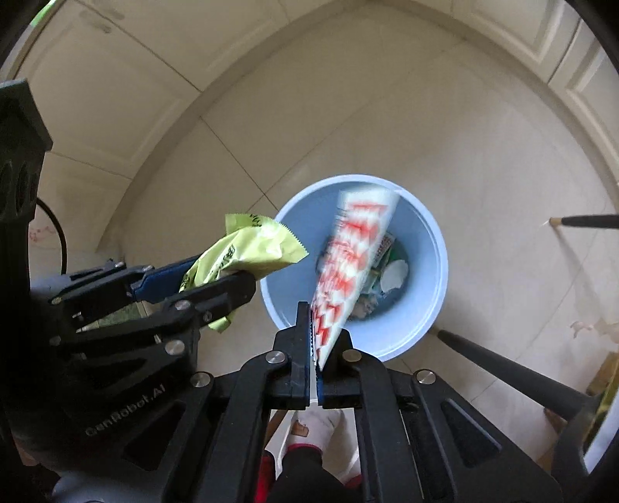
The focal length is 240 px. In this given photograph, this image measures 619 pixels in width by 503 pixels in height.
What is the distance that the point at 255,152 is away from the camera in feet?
2.164

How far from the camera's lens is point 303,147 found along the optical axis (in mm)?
617

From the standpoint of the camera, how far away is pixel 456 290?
1.482 ft

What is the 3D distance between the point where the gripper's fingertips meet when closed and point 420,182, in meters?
0.505

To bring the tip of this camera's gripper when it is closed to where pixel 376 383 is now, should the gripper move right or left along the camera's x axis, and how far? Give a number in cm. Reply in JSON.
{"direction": "right", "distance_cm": 2.1}

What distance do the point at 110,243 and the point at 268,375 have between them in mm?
1207

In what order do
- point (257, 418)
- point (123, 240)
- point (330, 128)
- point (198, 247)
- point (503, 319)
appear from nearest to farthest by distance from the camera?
point (257, 418), point (503, 319), point (330, 128), point (198, 247), point (123, 240)

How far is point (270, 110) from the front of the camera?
2.169 ft

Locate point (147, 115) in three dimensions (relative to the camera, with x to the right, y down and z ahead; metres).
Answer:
(-0.549, -0.457, 0.597)

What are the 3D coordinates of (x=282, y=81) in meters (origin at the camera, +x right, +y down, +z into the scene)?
(-0.079, -0.559, 0.661)

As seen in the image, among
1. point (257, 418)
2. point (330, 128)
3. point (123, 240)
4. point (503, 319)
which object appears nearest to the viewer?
point (257, 418)

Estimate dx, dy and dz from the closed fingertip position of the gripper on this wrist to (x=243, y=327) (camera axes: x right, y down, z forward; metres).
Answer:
(-0.166, 0.176, 0.468)

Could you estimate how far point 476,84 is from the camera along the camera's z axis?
0.446 meters

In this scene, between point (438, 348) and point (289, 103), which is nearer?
point (438, 348)

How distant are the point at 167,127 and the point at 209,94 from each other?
8.05 inches

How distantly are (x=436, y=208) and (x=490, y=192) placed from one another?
158 mm

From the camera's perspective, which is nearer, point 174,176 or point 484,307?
point 484,307

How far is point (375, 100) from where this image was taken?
0.564 metres

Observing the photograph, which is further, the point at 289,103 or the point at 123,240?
the point at 123,240

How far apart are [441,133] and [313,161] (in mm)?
355

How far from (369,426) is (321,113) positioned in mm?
712

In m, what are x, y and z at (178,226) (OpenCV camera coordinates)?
(-0.428, -0.071, 0.722)

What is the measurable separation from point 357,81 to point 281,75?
0.885 ft

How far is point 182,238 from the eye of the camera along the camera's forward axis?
71.3 cm

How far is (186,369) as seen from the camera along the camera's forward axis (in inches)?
2.61

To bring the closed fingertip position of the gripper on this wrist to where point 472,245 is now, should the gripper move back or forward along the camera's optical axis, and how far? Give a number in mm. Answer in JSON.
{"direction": "forward", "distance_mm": 319}

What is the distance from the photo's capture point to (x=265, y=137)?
2.150ft
